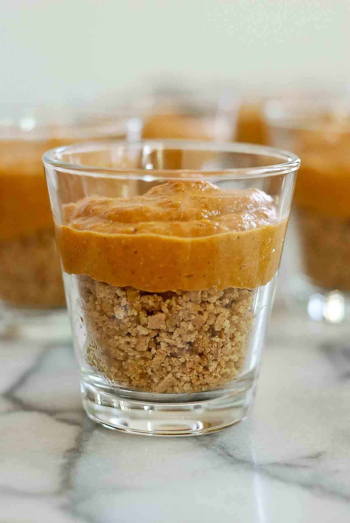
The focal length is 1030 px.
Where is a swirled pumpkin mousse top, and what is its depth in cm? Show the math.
Location: (174, 238)
Opposite edges: (58, 240), (282, 237)
Apparent span = √((282 − 58)² + (240 − 237)²) = 224 px
Real span ≈ 6.3 cm
Depth = focal length × real span ÷ apparent span = 1030 × 6.3 ÷ 224 = 29.0 cm
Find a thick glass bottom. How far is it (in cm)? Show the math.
Location: (165, 409)
Opposite edges: (83, 407), (247, 409)
Apparent span = √((247 − 83)² + (409 − 407)²) = 164 px
Real span ≈ 4.8 cm
Depth = focal length × real span ÷ apparent span = 1030 × 4.8 ÷ 164 = 30.1 cm
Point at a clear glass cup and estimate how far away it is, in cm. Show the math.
Location: (168, 274)
Opposite edges: (166, 433), (172, 140)
Apparent span = √((172 − 166)² + (433 − 140)²) = 293 px
Real span ≈ 8.4 cm
Depth = focal length × real span ÷ apparent span = 1030 × 8.4 ÷ 293 = 29.5 cm
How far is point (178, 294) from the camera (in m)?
0.288
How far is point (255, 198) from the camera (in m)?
0.301
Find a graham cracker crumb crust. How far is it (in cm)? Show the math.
Location: (166, 336)
Opposite edges: (87, 329), (249, 340)
Apparent span = √((249 − 87)² + (340 − 329)²) = 162 px
Real span ≈ 4.6 cm
Depth = focal length × real span ÷ apparent span = 1030 × 4.6 ÷ 162 = 29.2 cm
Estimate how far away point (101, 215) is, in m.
0.297
